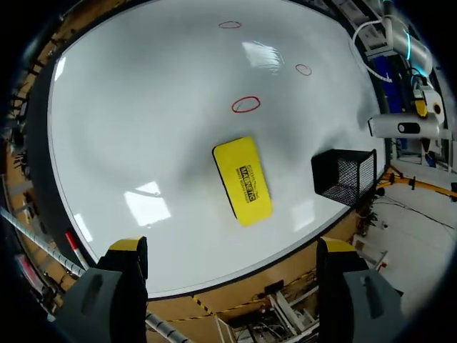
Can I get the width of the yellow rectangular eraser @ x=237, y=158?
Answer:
approx. 4.9 centimeters
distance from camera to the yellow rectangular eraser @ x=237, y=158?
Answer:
approx. 17.4 centimeters
